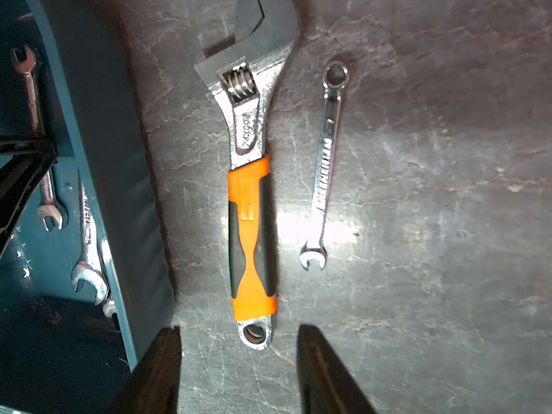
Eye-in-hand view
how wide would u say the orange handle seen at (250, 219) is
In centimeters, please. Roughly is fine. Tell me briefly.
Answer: The orange handle seen at (250, 219) has a width of 3 centimeters.
